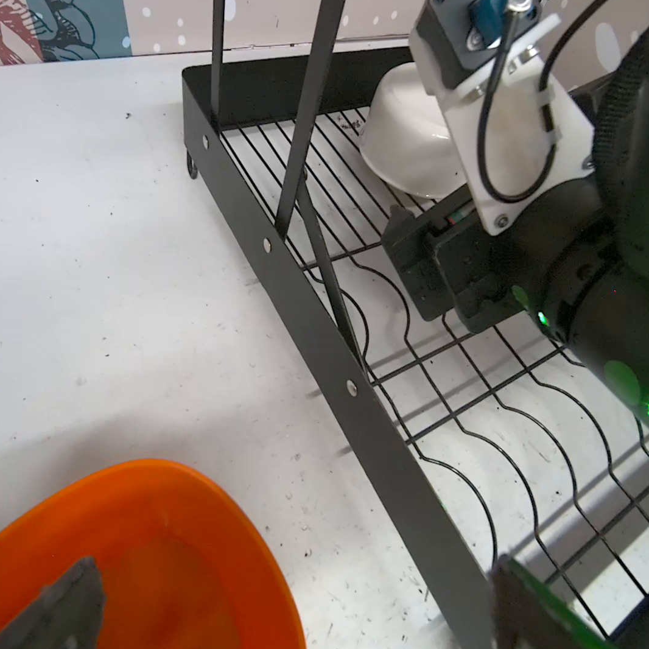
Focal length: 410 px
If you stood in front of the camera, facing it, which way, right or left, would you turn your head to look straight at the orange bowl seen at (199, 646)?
right

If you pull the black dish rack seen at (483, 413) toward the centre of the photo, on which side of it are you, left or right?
left

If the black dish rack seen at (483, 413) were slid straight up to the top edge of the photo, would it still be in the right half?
yes

